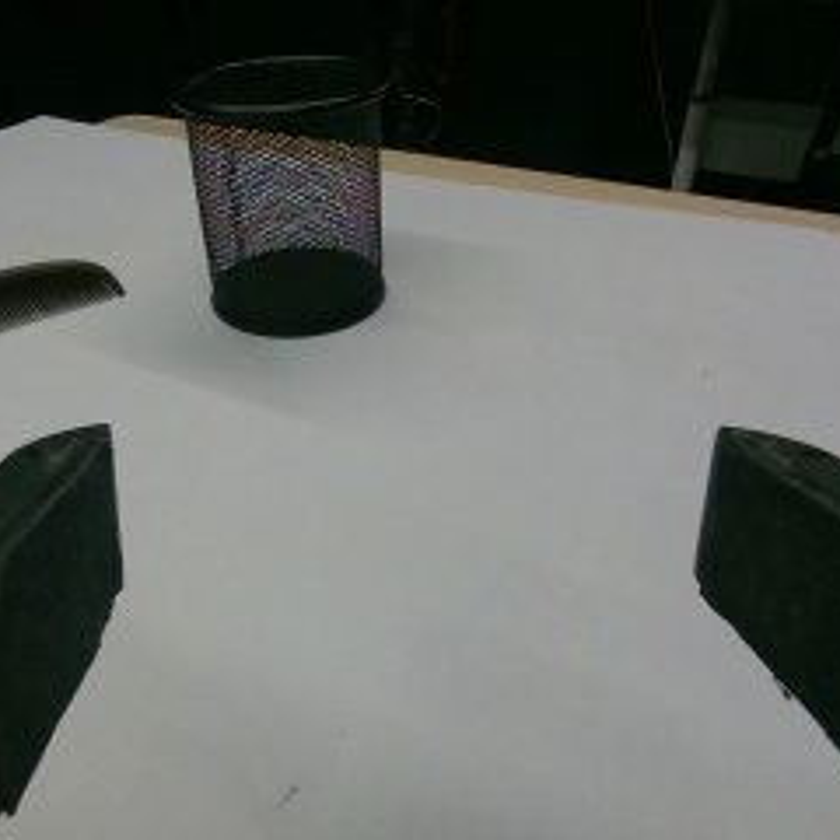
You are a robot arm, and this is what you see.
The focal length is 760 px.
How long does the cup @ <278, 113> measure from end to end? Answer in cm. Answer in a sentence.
Physically, the cup @ <278, 113> is about 12.4cm in length.

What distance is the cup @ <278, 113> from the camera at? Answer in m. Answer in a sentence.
The depth of the cup @ <278, 113> is 0.274m.

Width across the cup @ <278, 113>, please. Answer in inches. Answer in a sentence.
To fit around the cup @ <278, 113>, the fingers should spread 3.0in.

